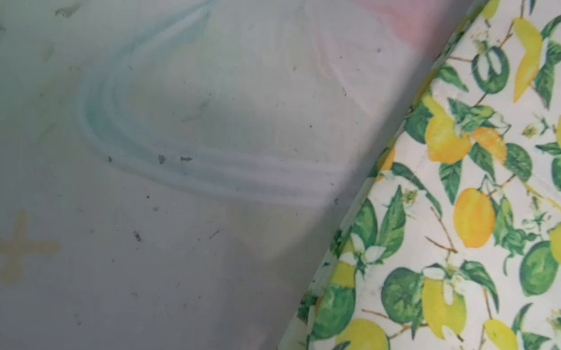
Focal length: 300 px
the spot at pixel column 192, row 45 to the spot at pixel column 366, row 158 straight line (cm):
9
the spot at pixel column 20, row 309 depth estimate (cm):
11
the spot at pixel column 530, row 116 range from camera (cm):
14
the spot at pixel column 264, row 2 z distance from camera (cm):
14
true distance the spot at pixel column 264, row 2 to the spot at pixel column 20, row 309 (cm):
14
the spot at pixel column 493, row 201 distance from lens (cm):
13
